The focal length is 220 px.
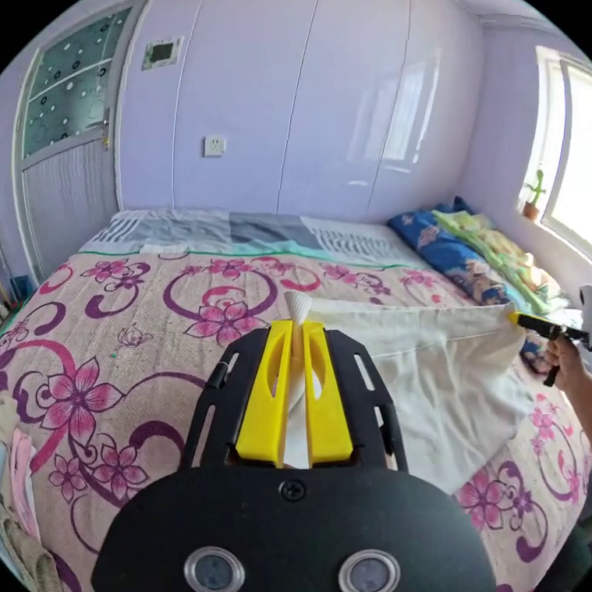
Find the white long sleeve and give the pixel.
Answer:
(437,377)

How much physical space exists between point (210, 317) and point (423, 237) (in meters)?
1.12

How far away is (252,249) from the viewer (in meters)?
0.72

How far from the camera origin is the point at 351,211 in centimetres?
131.8

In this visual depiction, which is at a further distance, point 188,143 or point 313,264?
point 188,143

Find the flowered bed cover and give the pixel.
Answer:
[125, 345]

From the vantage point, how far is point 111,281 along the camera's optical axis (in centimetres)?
44.7

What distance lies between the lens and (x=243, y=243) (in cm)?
75.8

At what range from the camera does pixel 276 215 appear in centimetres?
108.6

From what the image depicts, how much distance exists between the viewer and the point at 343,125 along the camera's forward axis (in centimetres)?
101.0

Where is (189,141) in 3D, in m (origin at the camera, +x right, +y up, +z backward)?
(-0.543, 0.807, -0.902)

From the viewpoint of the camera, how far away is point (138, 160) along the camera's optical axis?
869 millimetres

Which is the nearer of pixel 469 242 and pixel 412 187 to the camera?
pixel 469 242

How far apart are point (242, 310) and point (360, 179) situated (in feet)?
3.86

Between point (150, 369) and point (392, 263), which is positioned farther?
point (392, 263)

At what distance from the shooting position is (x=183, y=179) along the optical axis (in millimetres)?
1003

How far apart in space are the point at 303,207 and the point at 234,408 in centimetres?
130.6

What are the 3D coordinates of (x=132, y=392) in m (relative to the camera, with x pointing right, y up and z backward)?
(-0.245, -0.136, -0.249)

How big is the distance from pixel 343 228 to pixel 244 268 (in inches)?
28.97
